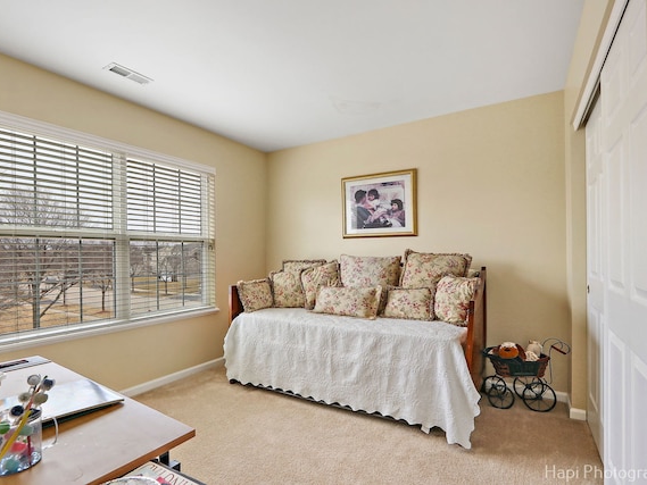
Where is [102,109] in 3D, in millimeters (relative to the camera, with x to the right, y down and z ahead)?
(-1760, -1060, 2778)

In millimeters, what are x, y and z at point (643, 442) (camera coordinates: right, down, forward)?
(1086, 681, 1206)

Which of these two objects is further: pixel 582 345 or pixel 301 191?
pixel 301 191

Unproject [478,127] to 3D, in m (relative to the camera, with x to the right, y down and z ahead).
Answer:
(1.39, -1.03, 3.17)

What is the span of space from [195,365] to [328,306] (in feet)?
5.06

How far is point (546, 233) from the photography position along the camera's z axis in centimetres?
290

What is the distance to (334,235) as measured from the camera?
3.95 metres

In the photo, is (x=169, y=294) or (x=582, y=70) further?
(x=169, y=294)

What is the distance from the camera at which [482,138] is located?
124 inches

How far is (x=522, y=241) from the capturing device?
299 cm

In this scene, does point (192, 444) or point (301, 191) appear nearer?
point (192, 444)

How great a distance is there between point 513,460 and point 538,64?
255 centimetres

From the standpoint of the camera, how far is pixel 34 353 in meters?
2.34

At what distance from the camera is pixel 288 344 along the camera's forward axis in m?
2.91

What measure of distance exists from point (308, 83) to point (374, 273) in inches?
68.7

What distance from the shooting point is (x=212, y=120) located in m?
3.41

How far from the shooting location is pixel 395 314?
2.93m

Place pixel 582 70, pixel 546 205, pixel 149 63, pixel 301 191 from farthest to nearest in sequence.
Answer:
pixel 301 191
pixel 546 205
pixel 149 63
pixel 582 70

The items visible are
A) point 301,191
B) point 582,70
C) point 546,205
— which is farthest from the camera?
point 301,191

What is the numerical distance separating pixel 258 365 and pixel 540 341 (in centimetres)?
237

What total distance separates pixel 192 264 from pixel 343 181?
1.83 metres

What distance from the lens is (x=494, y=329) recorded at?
3096 millimetres

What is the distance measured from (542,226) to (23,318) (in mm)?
3951
